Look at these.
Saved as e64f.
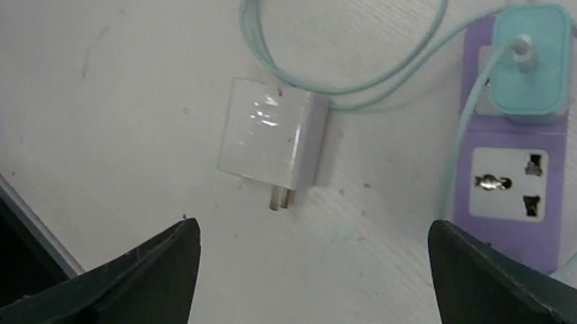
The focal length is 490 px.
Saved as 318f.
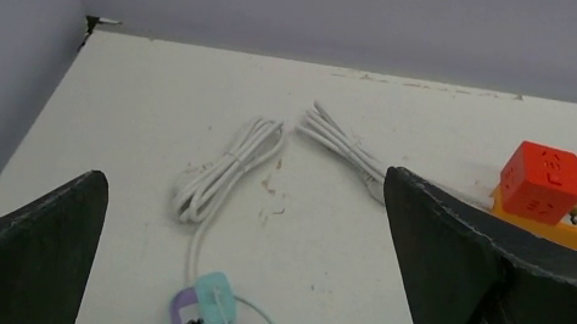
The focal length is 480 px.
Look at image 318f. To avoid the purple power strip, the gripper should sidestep right.
